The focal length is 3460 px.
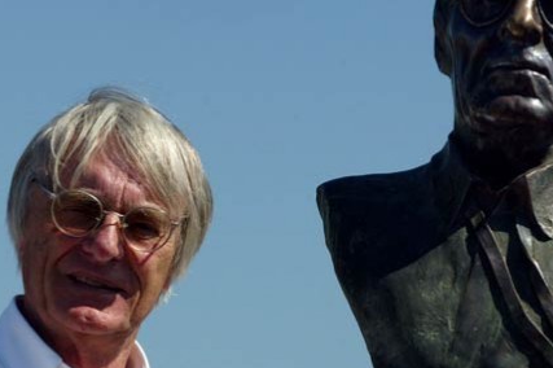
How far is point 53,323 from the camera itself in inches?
281

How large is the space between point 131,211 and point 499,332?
2137 millimetres

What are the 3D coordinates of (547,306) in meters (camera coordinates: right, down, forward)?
(0.71, 0.32, 9.00)

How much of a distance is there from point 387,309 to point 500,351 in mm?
445

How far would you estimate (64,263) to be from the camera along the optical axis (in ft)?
23.3

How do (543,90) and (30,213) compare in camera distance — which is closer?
(30,213)

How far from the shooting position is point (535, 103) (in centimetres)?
919

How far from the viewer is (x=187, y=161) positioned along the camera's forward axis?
7248mm

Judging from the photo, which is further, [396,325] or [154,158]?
[396,325]

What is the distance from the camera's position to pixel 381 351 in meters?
9.28

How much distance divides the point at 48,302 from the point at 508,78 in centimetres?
240

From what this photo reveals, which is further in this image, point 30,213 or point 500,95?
point 500,95

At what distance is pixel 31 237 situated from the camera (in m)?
7.18

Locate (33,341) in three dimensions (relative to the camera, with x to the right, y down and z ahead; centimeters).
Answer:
(-49, 32, 702)

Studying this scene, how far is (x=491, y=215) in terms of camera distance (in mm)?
9387

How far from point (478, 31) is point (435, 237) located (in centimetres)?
57

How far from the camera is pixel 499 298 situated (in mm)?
9110

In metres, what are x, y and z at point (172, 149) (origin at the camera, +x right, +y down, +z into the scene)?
(-0.21, -0.07, 7.16)

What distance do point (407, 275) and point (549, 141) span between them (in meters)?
0.53

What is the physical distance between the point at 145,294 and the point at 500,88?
2.24m

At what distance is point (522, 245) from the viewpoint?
9222mm
